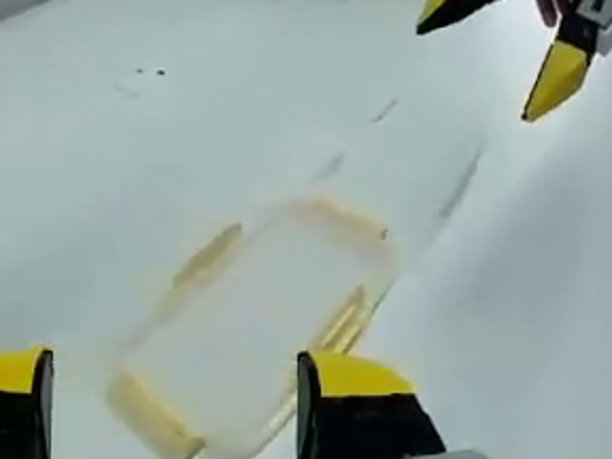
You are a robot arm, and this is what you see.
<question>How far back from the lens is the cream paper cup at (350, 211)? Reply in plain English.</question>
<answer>I can't see the cream paper cup here.</answer>
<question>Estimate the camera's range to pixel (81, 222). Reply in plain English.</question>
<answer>The camera is 32.7 cm from pixel (81, 222).</answer>
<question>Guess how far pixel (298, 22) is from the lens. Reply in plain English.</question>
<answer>It's roughly 62.3 cm from the lens.</answer>
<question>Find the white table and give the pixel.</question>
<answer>(37, 151)</answer>
